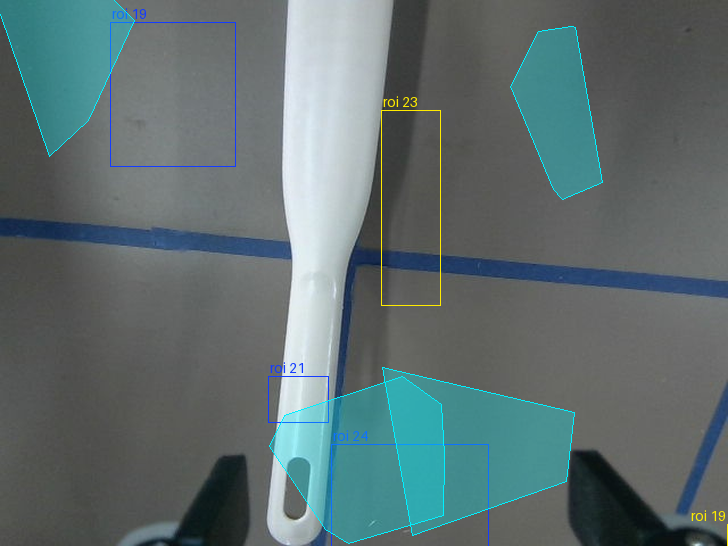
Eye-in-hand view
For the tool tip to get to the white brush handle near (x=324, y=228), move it 1.2 inches left, 2.8 inches up and 2.6 inches forward.
